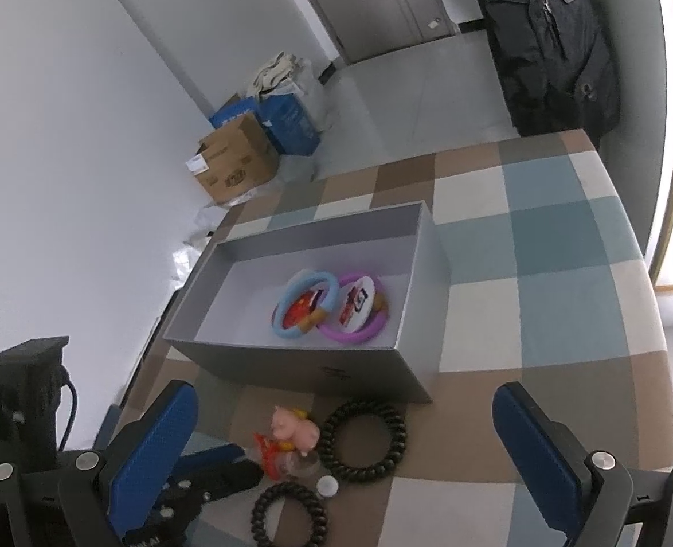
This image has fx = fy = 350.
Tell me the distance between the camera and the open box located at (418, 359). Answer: Approx. 6.5 in
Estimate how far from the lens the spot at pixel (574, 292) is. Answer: Approx. 6.9 in
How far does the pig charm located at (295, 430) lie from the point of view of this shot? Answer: Approx. 7.4 in
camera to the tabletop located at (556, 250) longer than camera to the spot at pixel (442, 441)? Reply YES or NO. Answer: YES
